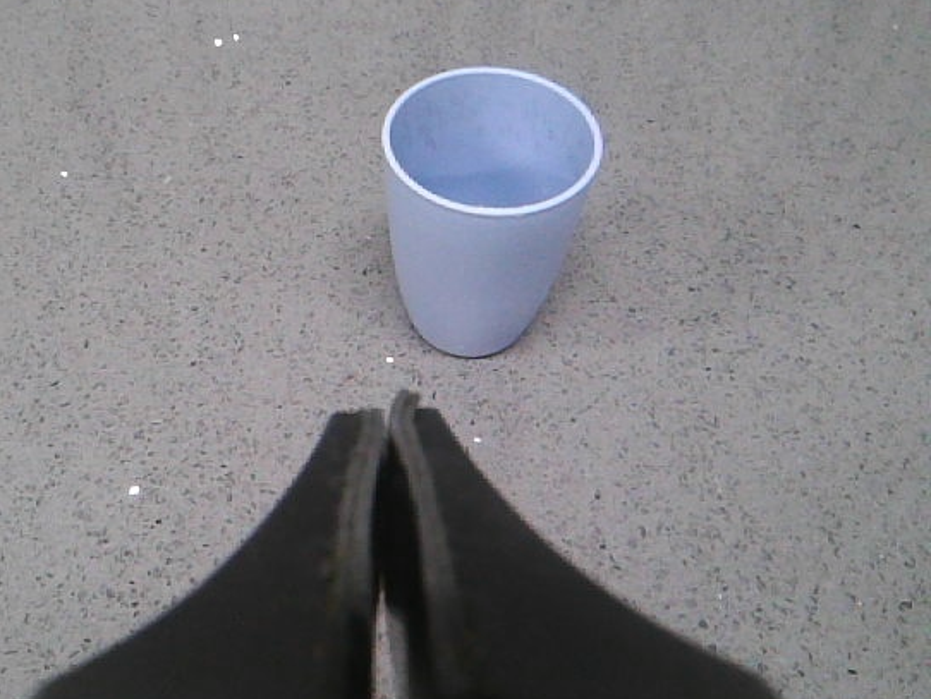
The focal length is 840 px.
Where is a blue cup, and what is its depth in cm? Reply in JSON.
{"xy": [493, 150], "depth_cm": 35.2}
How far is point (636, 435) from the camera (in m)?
0.342
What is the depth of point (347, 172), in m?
0.440
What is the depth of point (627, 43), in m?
0.513
